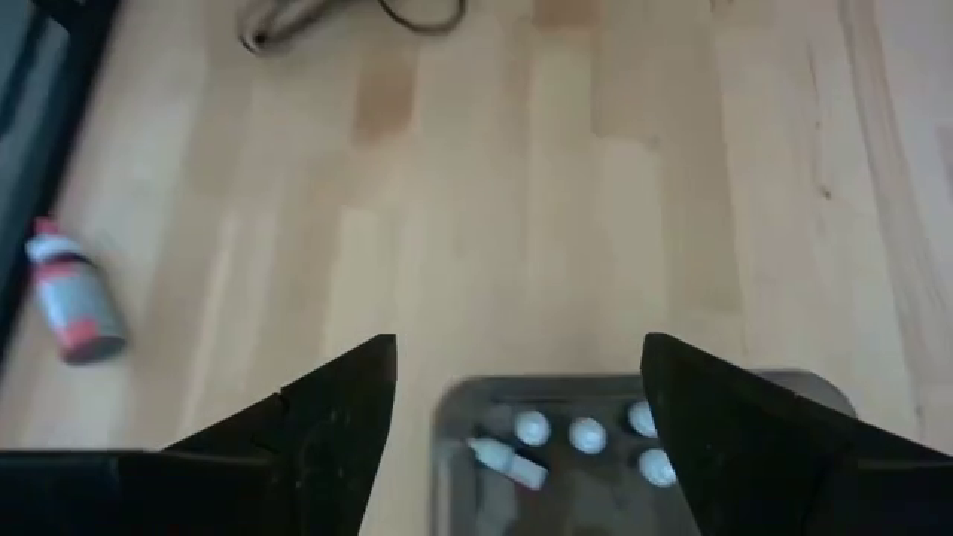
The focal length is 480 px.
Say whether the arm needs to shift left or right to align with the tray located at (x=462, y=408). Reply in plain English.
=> For the tray located at (x=462, y=408), it's left.
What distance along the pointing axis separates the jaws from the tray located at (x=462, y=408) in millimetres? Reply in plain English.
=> About 169 mm.
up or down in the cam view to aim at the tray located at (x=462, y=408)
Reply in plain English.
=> The gripper should go down.
